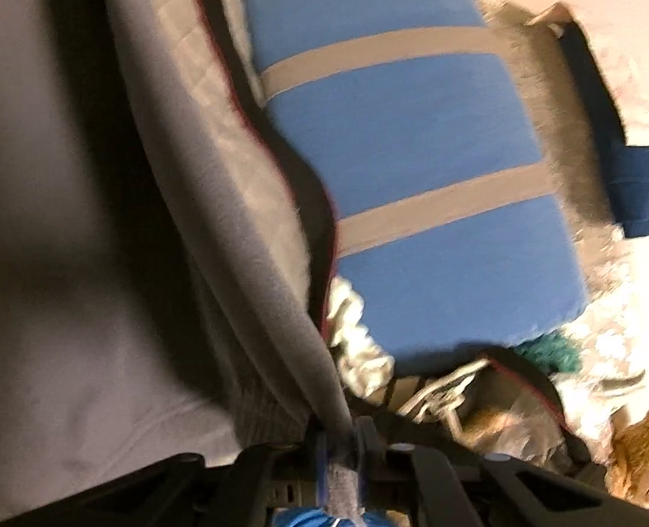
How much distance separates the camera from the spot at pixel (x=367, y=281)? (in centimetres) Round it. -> I'd estimate 50 cm.
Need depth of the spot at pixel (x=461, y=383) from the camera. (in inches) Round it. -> Its depth is about 18 in.
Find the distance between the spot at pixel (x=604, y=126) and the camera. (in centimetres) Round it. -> 52 cm or so.
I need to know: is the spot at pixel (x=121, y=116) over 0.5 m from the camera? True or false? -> false
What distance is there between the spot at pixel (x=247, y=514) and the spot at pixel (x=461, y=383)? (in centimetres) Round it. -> About 44 cm.
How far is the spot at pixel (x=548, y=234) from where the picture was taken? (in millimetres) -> The depth is 500 mm.
